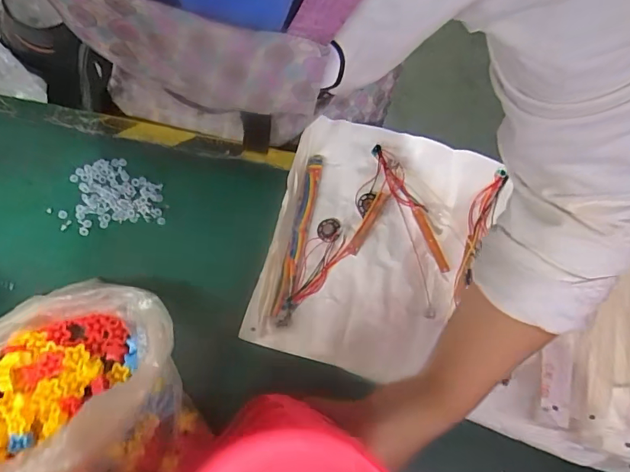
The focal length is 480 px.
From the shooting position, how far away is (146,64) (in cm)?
31.2

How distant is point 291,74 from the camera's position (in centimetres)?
29.3

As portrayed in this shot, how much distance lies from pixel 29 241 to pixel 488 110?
0.867 m

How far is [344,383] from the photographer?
0.499 m

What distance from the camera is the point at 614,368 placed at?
18.99 inches

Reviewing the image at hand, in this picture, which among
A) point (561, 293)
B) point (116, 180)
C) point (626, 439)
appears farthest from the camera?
point (116, 180)

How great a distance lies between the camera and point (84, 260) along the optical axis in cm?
55.7

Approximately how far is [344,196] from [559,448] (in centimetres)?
36.5

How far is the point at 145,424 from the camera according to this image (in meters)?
0.490

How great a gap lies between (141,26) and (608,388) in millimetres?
514

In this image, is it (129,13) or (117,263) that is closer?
(129,13)

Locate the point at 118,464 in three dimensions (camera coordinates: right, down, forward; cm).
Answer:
(-20.0, 23.3, 47.8)

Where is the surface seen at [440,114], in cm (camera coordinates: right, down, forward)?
(27.5, -26.8, 106.0)

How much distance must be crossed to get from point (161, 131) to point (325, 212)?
239 millimetres

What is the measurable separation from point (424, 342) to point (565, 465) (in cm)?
19.4

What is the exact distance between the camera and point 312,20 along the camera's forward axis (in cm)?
25.4

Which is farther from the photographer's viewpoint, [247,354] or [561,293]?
[247,354]

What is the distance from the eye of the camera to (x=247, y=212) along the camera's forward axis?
588mm

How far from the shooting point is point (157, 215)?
0.580m

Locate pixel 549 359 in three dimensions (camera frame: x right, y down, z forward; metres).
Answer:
(0.231, 0.122, 0.478)

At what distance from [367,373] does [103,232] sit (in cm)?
35.3

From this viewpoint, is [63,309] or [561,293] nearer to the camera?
[561,293]

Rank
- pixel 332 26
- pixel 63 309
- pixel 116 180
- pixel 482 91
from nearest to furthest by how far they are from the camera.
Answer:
1. pixel 332 26
2. pixel 63 309
3. pixel 116 180
4. pixel 482 91
